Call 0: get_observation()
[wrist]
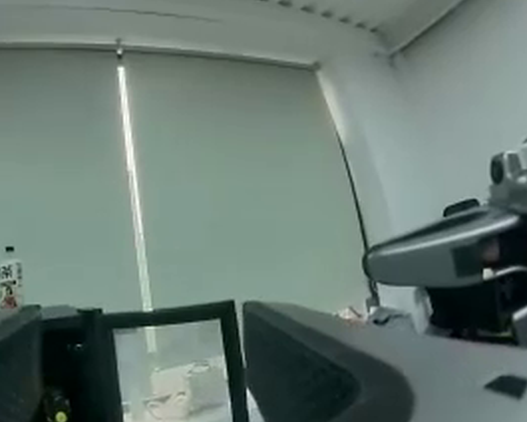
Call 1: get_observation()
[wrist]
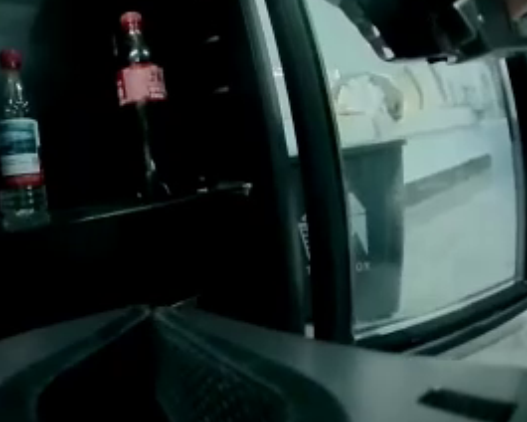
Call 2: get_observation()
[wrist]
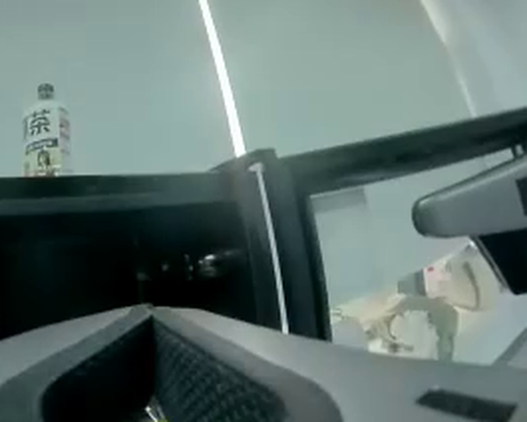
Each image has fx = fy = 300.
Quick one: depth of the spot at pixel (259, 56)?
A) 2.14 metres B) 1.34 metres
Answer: B
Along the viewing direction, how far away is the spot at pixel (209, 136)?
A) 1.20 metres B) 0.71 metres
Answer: A
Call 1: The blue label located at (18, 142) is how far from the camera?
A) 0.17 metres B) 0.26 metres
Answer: B
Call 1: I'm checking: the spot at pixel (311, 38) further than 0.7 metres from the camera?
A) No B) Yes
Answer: A
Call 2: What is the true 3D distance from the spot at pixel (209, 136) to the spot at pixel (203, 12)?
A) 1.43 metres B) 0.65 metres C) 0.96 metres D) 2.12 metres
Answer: B
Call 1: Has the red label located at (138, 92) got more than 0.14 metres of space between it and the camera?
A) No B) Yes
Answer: B
